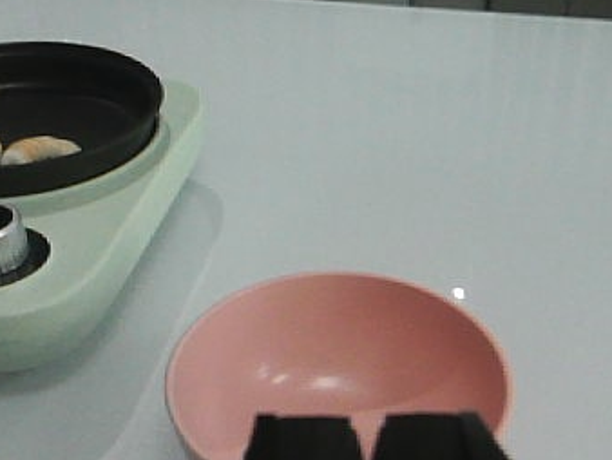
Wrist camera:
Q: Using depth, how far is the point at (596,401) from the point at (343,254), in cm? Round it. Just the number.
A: 17
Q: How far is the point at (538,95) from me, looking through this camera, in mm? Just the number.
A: 749
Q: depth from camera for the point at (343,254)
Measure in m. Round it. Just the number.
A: 0.53
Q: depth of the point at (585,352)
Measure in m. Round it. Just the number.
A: 0.46
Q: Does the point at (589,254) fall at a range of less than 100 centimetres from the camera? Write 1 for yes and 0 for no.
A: 1
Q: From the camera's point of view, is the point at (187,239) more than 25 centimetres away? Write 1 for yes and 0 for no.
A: 1
